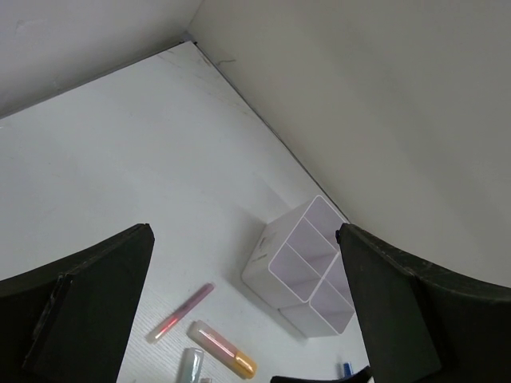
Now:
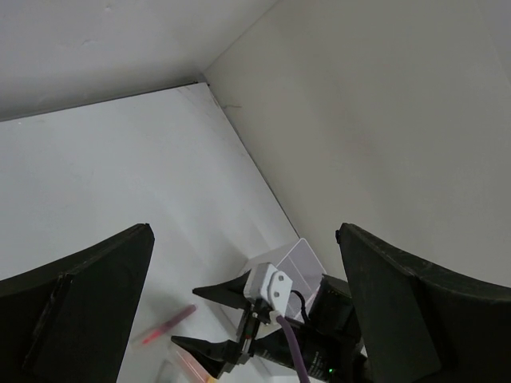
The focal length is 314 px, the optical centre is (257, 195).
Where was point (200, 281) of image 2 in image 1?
[216, 257]
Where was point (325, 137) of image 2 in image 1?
[333, 76]
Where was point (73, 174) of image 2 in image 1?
[56, 174]
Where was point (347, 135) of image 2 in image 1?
[358, 68]
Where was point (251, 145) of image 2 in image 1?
[254, 100]
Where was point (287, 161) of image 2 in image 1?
[296, 111]
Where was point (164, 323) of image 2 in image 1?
[181, 308]
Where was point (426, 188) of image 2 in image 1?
[459, 113]
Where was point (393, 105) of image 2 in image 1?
[408, 21]
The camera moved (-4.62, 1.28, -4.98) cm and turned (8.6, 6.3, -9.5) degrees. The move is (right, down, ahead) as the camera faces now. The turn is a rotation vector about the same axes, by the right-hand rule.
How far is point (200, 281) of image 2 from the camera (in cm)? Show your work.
Same point in image 1: (216, 257)
Lens distortion: small
Without the rotation = (216, 257) rotated by (-8.6, -6.3, 9.5) degrees = (163, 298)
Disparity in x = 163 - 200 = -37 px
Pixels from centre = 163 - 257 = -94 px
Depth = (focal length · move right - pixels from centre · move ahead) / disparity = (314 · (-4.62) - (-94) · (-4.98)) / (-37) = (-1450.68 - 468.12) / (-37) = -1918.8 / (-37) = 51.9 cm
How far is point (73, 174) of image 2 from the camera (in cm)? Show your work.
Same point in image 1: (56, 174)
Lens distortion: small
Without the rotation = (56, 174) rotated by (-8.6, -6.3, 9.5) degrees = (8, 183)
Disparity in x = 8 - 73 = -65 px
Pixels from centre = 8 - 257 = -249 px
Depth = (focal length · move right - pixels from centre · move ahead) / disparity = (314 · (-4.62) - (-249) · (-4.98)) / (-65) = (-1450.68 - 1240.02) / (-65) = -2690.7 / (-65) = 41.4 cm
